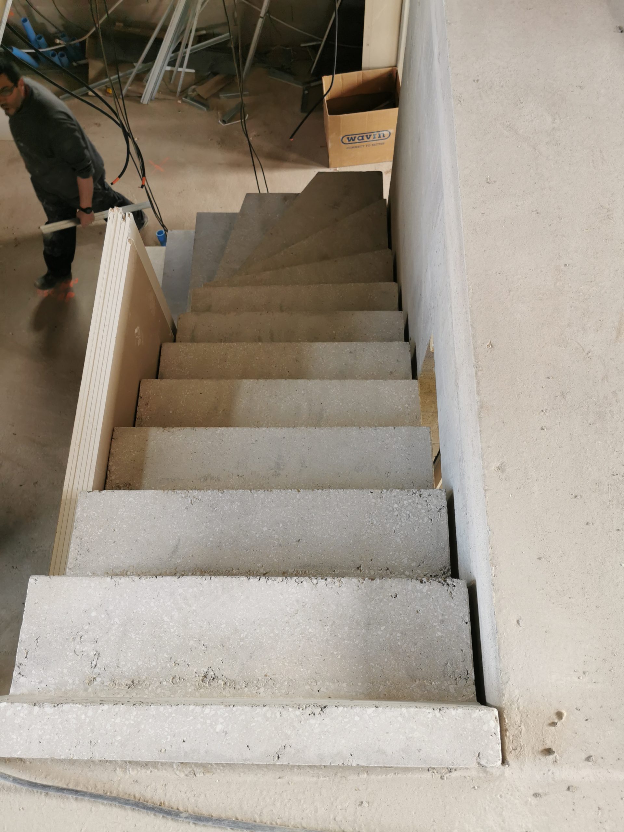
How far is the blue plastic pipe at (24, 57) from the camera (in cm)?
498.0
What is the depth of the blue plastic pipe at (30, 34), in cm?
514.1
